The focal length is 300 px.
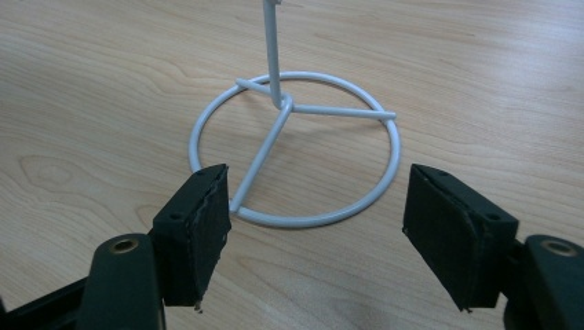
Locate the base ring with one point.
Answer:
(296, 147)

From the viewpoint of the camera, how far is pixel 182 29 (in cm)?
30.1

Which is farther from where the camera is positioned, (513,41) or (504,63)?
(513,41)

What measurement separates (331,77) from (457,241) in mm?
182

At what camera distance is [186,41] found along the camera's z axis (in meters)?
0.285

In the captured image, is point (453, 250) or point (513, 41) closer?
point (453, 250)

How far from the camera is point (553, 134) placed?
0.197 metres

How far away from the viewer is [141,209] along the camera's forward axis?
16.7 centimetres

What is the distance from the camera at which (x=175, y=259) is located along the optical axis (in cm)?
6.7

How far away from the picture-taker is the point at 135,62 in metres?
0.264

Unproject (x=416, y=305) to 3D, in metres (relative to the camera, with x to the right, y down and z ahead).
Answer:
(0.056, 0.063, 0.133)

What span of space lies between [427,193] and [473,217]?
19 millimetres

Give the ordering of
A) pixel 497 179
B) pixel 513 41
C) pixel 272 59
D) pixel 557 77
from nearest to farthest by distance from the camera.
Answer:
pixel 272 59, pixel 497 179, pixel 557 77, pixel 513 41

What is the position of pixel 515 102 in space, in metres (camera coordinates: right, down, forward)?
(0.165, -0.046, 0.218)

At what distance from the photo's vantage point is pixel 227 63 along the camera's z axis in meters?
0.259

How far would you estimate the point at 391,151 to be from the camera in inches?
7.34

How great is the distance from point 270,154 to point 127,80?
0.150 m

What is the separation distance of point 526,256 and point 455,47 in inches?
10.16
